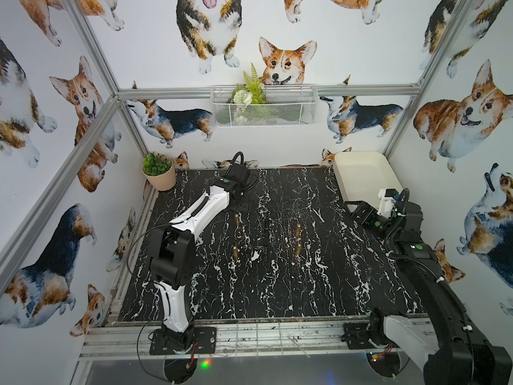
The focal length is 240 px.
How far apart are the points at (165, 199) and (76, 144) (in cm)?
45.2
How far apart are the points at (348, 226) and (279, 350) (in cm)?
54.0
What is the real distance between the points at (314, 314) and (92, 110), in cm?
101.7
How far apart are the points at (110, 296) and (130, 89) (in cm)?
78.7
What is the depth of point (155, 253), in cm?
50.9
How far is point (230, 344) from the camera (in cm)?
75.0
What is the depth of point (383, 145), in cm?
118.6
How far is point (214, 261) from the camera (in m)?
0.925
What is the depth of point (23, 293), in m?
0.553
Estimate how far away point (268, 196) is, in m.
1.123
